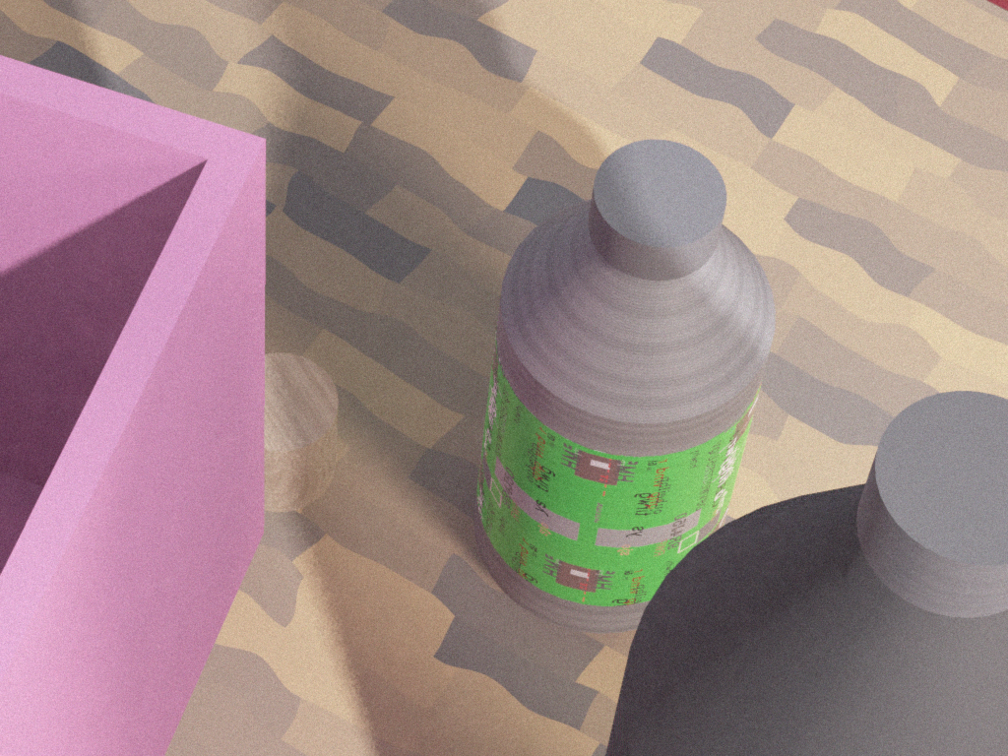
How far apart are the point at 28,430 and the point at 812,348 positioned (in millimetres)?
218

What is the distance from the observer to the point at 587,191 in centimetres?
84.7

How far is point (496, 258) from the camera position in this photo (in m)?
0.832

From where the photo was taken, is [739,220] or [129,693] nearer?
[129,693]

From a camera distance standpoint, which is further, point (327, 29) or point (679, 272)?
point (327, 29)

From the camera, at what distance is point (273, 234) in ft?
2.726

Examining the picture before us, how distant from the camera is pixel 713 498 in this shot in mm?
731

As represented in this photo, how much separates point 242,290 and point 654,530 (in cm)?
12.8

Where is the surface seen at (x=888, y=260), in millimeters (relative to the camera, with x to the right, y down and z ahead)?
(109, -33, 841)

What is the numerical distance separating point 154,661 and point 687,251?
0.159 m

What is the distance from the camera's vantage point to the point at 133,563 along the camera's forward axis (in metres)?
0.641

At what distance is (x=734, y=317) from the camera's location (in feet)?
2.245

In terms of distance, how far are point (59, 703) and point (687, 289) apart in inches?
6.68

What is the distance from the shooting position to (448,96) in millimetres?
862

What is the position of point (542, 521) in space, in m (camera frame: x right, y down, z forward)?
(0.010, 0.035, 0.732)

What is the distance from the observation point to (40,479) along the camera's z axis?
0.776 meters

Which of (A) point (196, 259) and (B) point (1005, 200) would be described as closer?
(A) point (196, 259)
